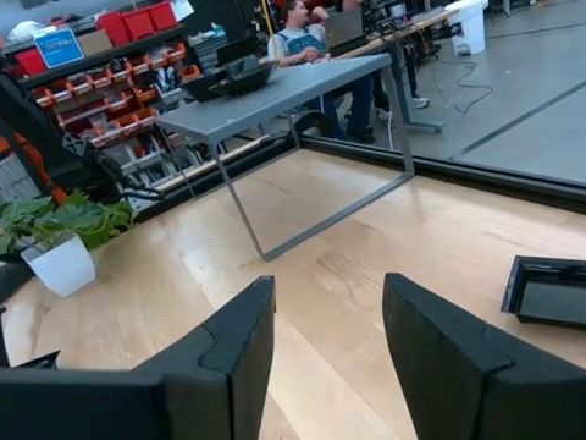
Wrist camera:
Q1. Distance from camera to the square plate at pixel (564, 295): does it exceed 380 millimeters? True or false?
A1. false

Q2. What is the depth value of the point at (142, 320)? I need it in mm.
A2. From where the picture was taken, the point at (142, 320) is about 413 millimeters away.

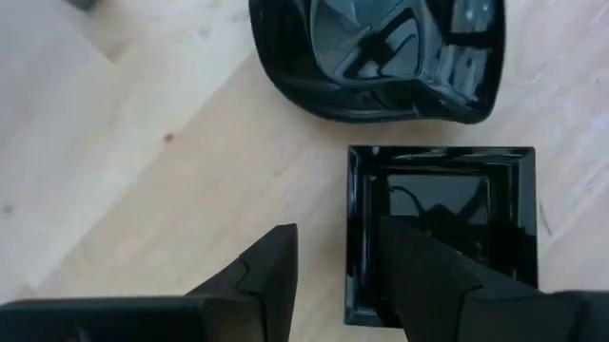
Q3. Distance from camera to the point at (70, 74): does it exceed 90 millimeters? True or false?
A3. true

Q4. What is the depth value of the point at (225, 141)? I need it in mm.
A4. From where the picture was taken, the point at (225, 141) is about 136 millimeters away.

